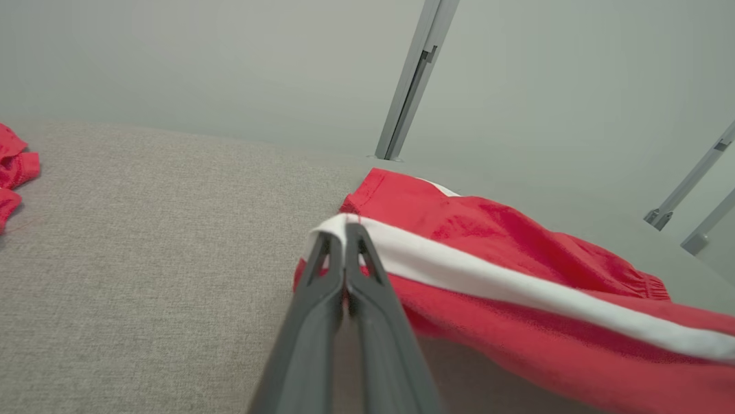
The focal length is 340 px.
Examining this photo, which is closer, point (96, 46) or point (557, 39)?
point (96, 46)

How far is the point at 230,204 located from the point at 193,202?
0.031m

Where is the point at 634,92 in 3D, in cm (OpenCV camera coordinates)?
(68.5, -29.4, 86.3)

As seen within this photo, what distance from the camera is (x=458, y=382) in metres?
0.224

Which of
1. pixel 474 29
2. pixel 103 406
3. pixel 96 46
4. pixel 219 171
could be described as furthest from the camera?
pixel 474 29

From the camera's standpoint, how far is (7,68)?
0.531 metres

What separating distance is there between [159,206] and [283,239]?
10.8cm

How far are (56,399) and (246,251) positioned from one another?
0.137 metres

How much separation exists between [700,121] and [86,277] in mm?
1405

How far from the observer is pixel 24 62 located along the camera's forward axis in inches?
20.99

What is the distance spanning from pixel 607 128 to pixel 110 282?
111.1 cm

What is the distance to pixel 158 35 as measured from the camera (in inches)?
22.31

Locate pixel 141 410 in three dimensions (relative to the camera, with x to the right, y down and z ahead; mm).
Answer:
(-114, 103, 158)

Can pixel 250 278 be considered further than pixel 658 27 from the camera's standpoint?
No

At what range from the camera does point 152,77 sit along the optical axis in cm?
60.3

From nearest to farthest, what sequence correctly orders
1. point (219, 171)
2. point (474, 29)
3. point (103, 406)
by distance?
point (103, 406), point (219, 171), point (474, 29)

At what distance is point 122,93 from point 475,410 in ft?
2.447

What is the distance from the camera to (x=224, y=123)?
2.245 feet

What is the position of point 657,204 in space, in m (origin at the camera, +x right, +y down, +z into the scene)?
(0.981, -0.009, 1.140)

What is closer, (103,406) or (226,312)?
(103,406)

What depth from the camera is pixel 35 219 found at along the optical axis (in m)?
0.227

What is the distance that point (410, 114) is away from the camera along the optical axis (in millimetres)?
783

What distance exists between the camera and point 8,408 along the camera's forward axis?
14.0cm
